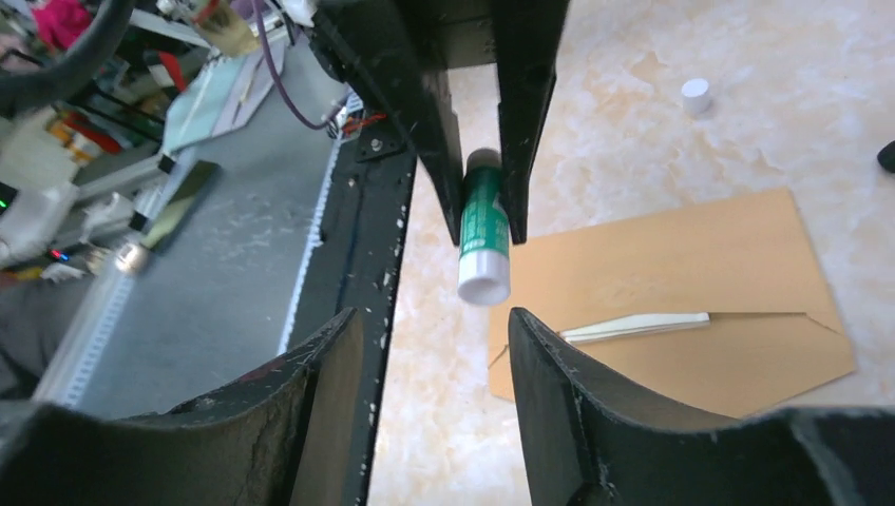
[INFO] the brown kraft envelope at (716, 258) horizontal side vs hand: right
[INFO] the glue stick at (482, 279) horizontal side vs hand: right
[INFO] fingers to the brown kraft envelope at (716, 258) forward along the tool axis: 12 cm
